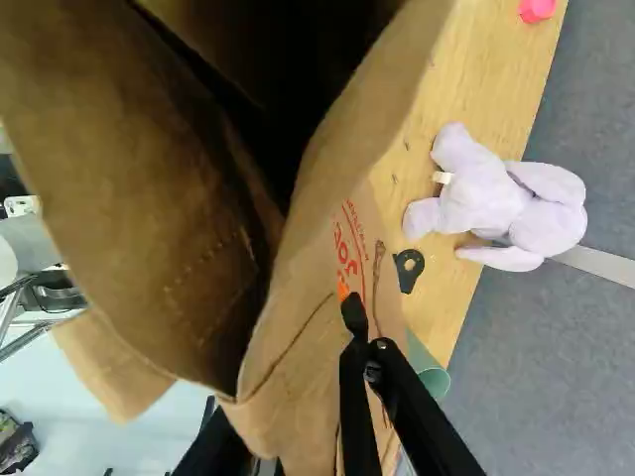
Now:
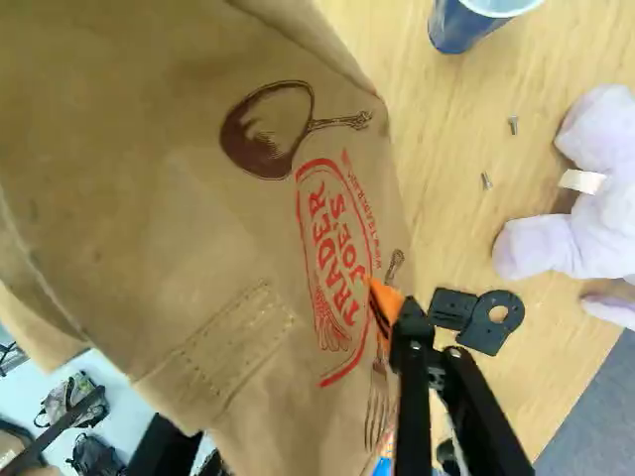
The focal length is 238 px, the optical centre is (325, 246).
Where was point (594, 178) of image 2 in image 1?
[448, 175]
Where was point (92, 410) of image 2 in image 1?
[20, 450]
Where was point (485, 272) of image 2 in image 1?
[400, 236]
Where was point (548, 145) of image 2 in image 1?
[426, 156]
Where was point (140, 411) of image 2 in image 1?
[77, 443]
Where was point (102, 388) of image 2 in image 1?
[29, 425]
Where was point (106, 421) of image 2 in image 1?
[35, 463]
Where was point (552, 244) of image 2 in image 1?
[431, 214]
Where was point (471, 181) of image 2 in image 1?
[387, 180]
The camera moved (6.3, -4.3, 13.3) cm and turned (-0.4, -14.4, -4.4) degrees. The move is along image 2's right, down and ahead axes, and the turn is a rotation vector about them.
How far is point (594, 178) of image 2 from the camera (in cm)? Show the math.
Match in image 1: (448, 175)
Lens distortion: too large to triangulate
Depth by eye ≈ 23.2 cm
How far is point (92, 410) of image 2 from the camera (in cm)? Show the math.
Match in image 1: (20, 450)
Lens distortion: too large to triangulate
Depth by eye ≈ 164.1 cm
